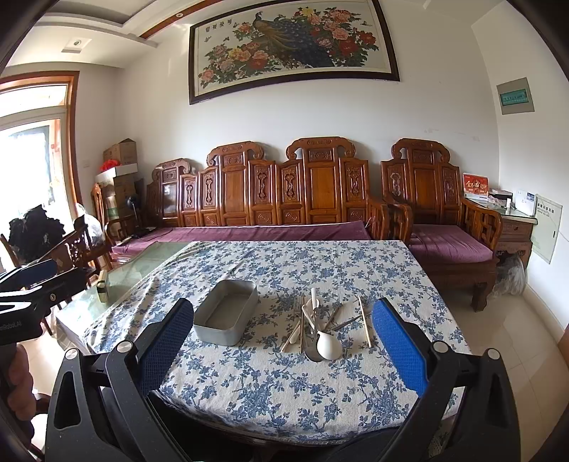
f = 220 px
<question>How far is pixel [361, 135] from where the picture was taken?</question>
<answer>The camera is separated from pixel [361, 135] by 1.45 m.</answer>
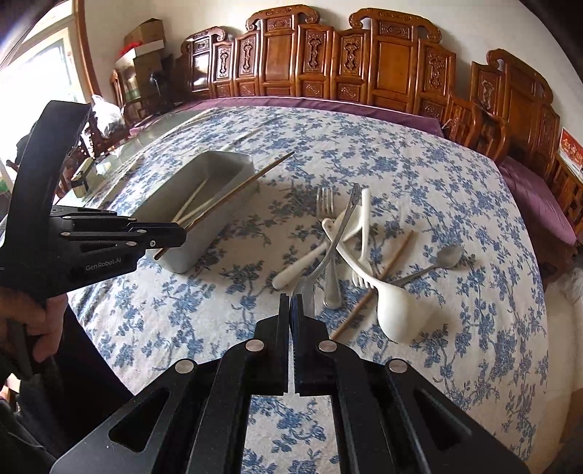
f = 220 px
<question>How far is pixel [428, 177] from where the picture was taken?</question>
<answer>The camera is separated from pixel [428, 177] by 0.37 m.</answer>
